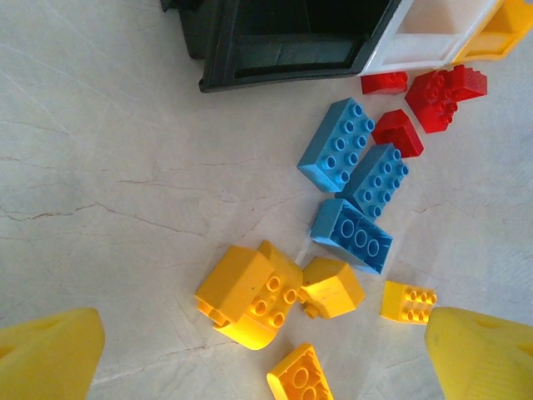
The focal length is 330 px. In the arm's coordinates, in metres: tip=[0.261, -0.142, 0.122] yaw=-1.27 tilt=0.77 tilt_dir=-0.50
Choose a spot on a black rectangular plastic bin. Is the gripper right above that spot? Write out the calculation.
Black rectangular plastic bin: at (252, 42)
Where the gripper would land: (154, 273)
Gap right in the picture ~ 0.031 m
Gap up in the picture ~ 0.116 m
Picture right, in the arm's axes = (cos(yaw), sin(yaw)) = (cos(-1.27), sin(-1.27)) = (0.296, -0.955)
Picture up, in the arm's axes = (-sin(yaw), cos(yaw)) = (0.955, 0.296)
Move = gap right * picture right + gap up * picture up = 0.031 * (0.296, -0.955) + 0.116 * (0.955, 0.296) = (0.120, 0.005) m
Target = tip + move = (0.261, -0.142) + (0.120, 0.005) = (0.381, -0.137) m
Length of the move = sqrt(0.120**2 + 0.005**2) = 0.120 m
Lined up (within 0.02 m)? 0.120 >= 0.02, so no
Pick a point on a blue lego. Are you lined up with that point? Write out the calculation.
Blue lego: at (328, 162)
Where the gripper would land: (154, 273)
Gap right in the picture ~ 0.110 m
Gap up in the picture ~ 0.068 m
Picture right, in the arm's axes = (cos(yaw), sin(yaw)) = (cos(-1.27), sin(-1.27)) = (0.296, -0.955)
Picture up, in the arm's axes = (-sin(yaw), cos(yaw)) = (0.955, 0.296)
Move = gap right * picture right + gap up * picture up = 0.110 * (0.296, -0.955) + 0.068 * (0.955, 0.296) = (0.098, -0.085) m
Target = tip + move = (0.261, -0.142) + (0.098, -0.085) = (0.359, -0.227) m
Length of the move = sqrt(0.098**2 + (-0.085)**2) = 0.130 m
Lined up (within 0.02 m)? 0.130 >= 0.02, so no
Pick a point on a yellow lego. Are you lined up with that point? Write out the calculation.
Yellow lego: at (408, 303)
Where the gripper would land: (154, 273)
Gap right in the picture ~ 0.208 m
Gap up in the picture ~ -0.044 m
Picture right, in the arm's axes = (cos(yaw), sin(yaw)) = (cos(-1.27), sin(-1.27)) = (0.296, -0.955)
Picture up, in the arm's axes = (-sin(yaw), cos(yaw)) = (0.955, 0.296)
Move = gap right * picture right + gap up * picture up = 0.208 * (0.296, -0.955) + (-0.044) * (0.955, 0.296) = (0.020, -0.212) m
Target = tip + move = (0.261, -0.142) + (0.020, -0.212) = (0.281, -0.354) m
Length of the move = sqrt(0.020**2 + (-0.212)**2) = 0.213 m
Lined up (within 0.02 m)? 0.213 >= 0.02, so no
